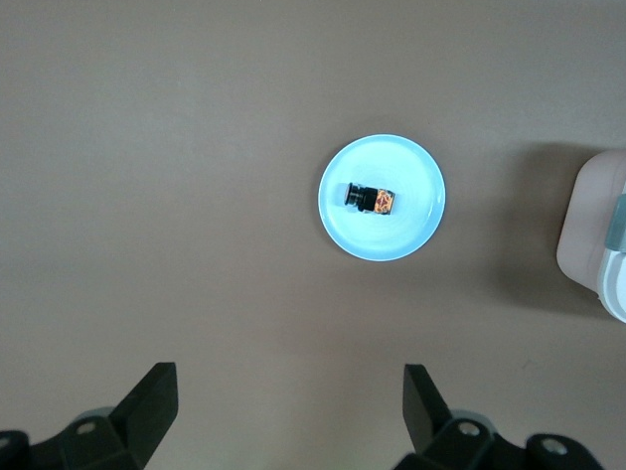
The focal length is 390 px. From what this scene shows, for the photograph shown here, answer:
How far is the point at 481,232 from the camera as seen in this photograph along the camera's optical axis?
592 millimetres

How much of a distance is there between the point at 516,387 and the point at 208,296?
530 mm

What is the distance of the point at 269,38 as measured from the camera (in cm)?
55.1

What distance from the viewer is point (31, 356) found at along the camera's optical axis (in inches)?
25.06

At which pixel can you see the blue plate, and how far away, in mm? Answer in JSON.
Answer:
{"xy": [414, 166], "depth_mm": 571}

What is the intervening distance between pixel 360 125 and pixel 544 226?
32.3 centimetres

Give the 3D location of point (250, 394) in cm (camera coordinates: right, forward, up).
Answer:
(-10.4, 64.3, -26.9)

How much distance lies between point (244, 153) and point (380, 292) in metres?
0.30

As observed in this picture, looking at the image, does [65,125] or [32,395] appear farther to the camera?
[32,395]

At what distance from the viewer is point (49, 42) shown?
55.7 cm

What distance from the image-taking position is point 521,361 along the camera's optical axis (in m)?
0.63

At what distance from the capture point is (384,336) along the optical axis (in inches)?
24.48

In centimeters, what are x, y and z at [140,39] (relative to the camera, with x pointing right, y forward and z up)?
(-24.8, 55.4, 28.2)

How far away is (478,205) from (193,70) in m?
0.47

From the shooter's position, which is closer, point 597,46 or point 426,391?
point 426,391

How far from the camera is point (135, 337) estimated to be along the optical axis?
62.9 centimetres

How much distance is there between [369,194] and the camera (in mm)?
553
